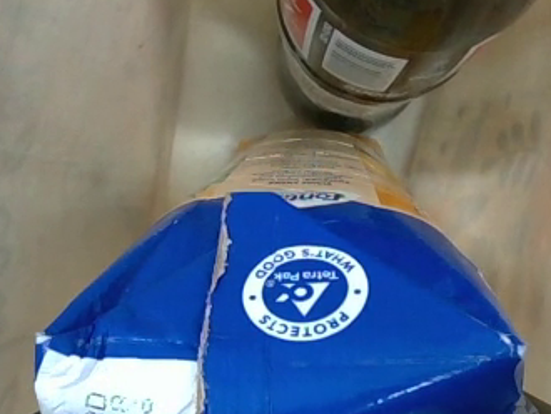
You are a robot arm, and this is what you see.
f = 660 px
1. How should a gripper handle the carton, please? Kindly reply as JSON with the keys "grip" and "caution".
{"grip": "Hold it by two opposite sides with gentle, even pressure", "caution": "Avoid squeezing hard, as the carton could dent or leak, and keep clear of the container next to it"}
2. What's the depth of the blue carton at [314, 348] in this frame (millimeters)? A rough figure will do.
About 75 mm.
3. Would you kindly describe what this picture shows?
A carton with a blue end panel is seen close up, with a dark, shiny, rounded container bearing a label behind it on a light brownish surface.
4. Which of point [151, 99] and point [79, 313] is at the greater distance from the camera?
Point [151, 99].
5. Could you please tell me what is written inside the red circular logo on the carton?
The logo is white, and reads "Tetra Pak, Protects What's Good".
